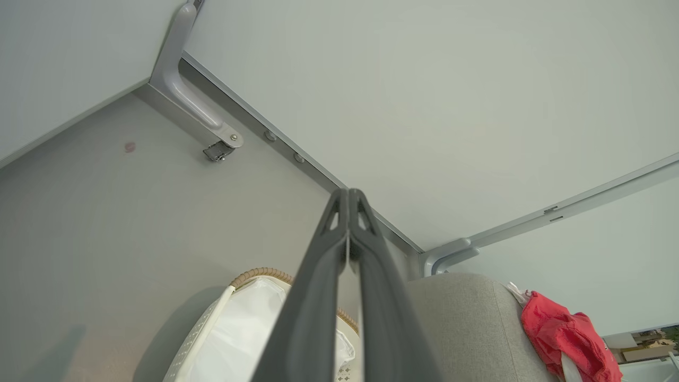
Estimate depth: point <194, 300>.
0.440 meters

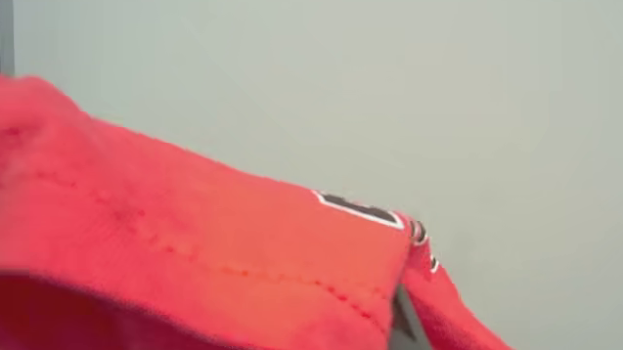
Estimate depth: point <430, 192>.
0.578 meters

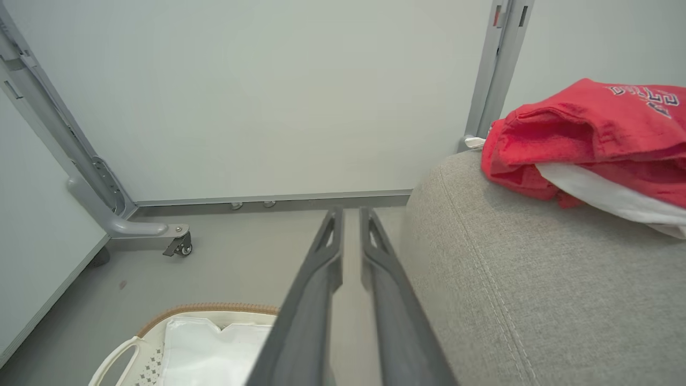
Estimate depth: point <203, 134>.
0.650 meters

